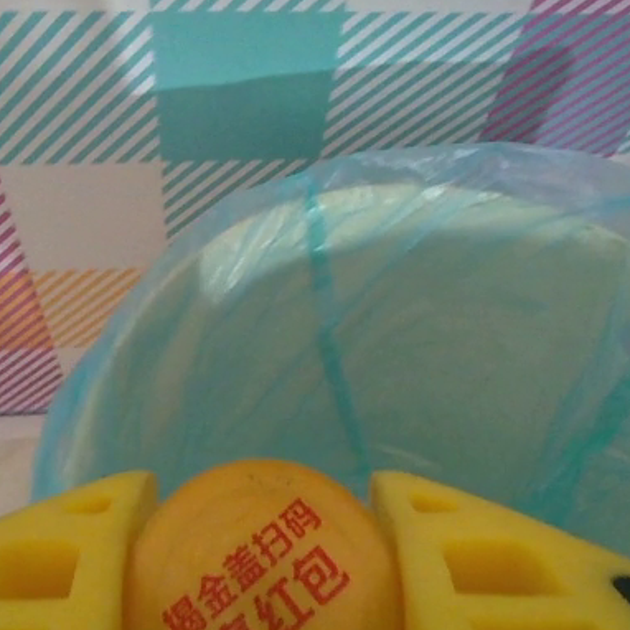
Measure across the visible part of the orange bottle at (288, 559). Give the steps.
Actual size ~ 2.9 cm
Edges: (131, 559), (394, 559)
Apparent size = 394 - 131 = 263 px
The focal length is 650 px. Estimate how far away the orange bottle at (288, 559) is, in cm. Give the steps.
Depth = focal length * actual size / apparent size = 650 * 2.9 / 263 = 7.2 cm
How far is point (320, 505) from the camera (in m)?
0.076
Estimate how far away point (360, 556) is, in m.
0.069
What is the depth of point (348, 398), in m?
0.347
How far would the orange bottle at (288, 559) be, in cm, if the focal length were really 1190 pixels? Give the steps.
Depth = focal length * actual size / apparent size = 1190 * 2.9 / 263 = 13.1 cm
